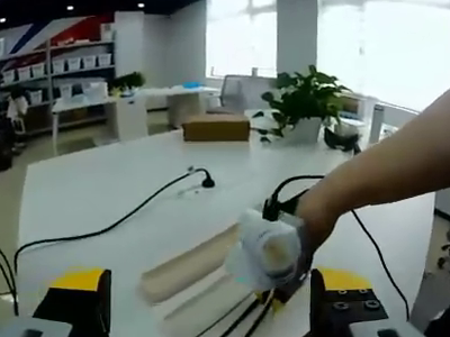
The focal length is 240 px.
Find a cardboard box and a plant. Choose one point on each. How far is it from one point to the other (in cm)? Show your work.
Cardboard box: pixel (206, 127), depth: about 104.1 cm
Plant: pixel (308, 96), depth: about 101.0 cm
Gap in the image plane: about 49.2 cm
Depth gap = 104.1 - 101.0 = 3.1 cm
Distance = sqrt(gap in the image plane^2 + depth gap^2) = sqrt(49.2^2 + 3.1^2) = 49.3 cm
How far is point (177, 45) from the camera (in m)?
4.971
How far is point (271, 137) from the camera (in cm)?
104.3
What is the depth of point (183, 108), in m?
3.441
